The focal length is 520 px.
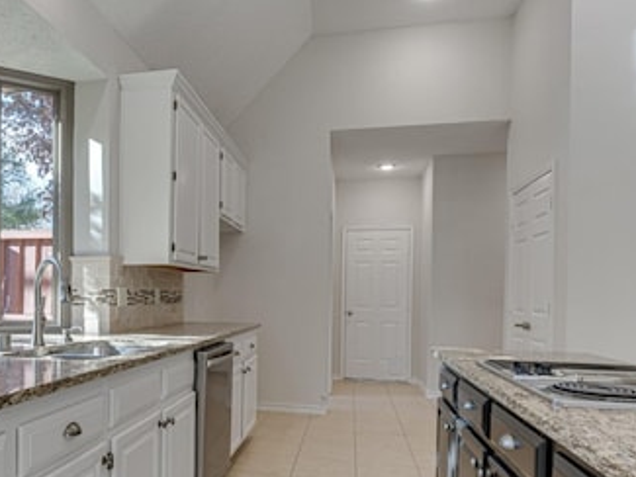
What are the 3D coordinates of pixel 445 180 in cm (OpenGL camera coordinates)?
(132, 58, -627)

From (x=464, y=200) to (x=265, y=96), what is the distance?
100.0 inches

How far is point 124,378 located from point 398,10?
4085 mm

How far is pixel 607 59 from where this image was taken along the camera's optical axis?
3.80 metres

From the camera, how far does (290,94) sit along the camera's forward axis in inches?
200

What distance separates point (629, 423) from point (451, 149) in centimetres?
482

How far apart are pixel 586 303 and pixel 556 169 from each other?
3.00ft

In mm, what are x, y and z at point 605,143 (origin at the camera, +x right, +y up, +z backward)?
(1710, 542, -3723)

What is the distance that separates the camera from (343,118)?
503 centimetres

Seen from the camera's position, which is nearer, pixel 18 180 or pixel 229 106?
pixel 18 180

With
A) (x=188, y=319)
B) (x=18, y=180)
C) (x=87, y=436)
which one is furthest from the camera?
(x=188, y=319)

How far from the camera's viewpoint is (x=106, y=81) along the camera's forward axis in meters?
2.88

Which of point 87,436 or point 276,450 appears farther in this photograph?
point 276,450

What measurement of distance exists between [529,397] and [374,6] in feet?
13.1

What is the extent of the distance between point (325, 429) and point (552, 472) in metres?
3.38

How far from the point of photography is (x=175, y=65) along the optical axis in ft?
12.2

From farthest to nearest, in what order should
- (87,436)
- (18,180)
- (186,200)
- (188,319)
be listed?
(188,319), (186,200), (18,180), (87,436)

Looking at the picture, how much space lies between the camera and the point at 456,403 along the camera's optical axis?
2.07 metres

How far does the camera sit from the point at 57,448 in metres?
1.21

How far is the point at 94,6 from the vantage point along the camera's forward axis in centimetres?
278

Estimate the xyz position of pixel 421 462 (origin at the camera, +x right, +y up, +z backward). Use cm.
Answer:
(68, -154, -358)

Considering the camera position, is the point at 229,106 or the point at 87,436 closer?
the point at 87,436

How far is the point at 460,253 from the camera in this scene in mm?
6188
